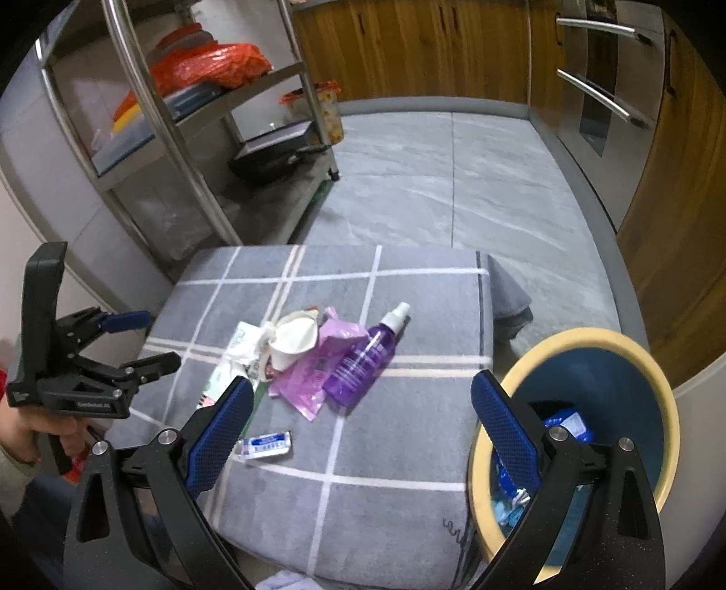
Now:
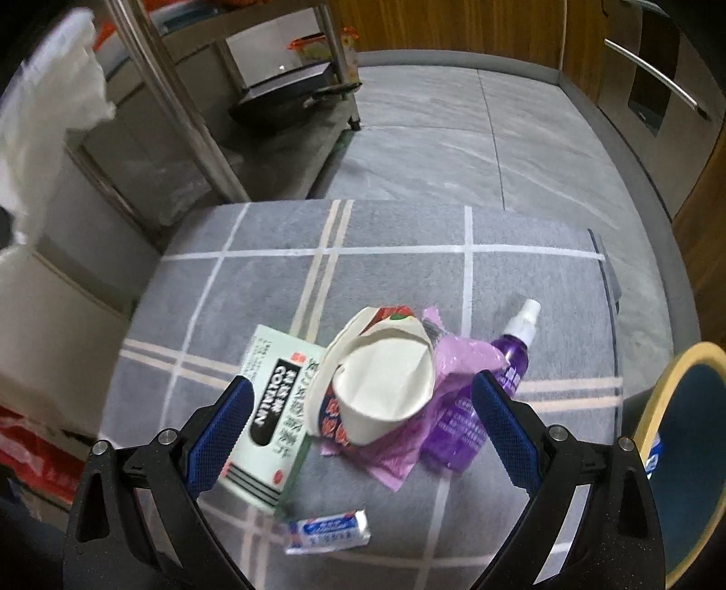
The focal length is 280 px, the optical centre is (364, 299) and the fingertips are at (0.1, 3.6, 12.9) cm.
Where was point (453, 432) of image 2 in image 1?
[340, 378]
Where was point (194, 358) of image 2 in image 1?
[199, 346]
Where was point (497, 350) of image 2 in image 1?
[363, 328]
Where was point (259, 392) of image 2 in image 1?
[237, 360]
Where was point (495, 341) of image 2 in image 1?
[373, 326]
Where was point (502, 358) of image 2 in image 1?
[368, 334]
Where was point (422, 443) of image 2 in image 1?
[323, 385]
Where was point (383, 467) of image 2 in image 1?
[302, 402]
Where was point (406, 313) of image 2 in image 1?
[313, 308]
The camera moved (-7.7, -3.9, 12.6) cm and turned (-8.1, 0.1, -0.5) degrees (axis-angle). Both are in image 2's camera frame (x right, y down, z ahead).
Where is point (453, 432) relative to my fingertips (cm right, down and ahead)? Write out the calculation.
In image 1: (340, 378)
Lens distortion: too large to triangulate
Estimated depth ≈ 13.9 cm
Right of the camera ≈ 5.0 cm
Down from the camera ≈ 7.5 cm
Offset = (right, down, depth) − fingertips = (5.0, 7.5, 13.9) − (0.1, 3.6, 12.9) = (4.9, 3.9, 1.0) cm
Would closing now pinch that exact spot? no
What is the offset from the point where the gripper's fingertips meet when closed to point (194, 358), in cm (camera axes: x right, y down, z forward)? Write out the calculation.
In image 1: (199, 346)
Lens distortion: noticeable, but triangulation still works here
Without the rotation = (199, 346) rotated by (8.1, -0.1, 0.5) degrees = (200, 305)
Shift in y = 305 − 358 = -53 px
Pixels from centre = 305 − 299 = 6 px
Depth = (focal length × move down − pixels from centre × move ahead) / shift = (280 × (-3.9) − 6 × 12.6) / (-53) = (-1092 − 75.6) / (-53) = -1167.6 / (-53) = 22.0 cm
Right of the camera ≈ -15.7 cm
Down from the camera ≈ 5.5 cm
Offset = (right, down, depth) − fingertips = (-15.7, 5.5, 22.0) − (0.1, 3.6, 12.9) = (-15.8, 1.9, 9.1) cm
Would closing now pinch that exact spot? no
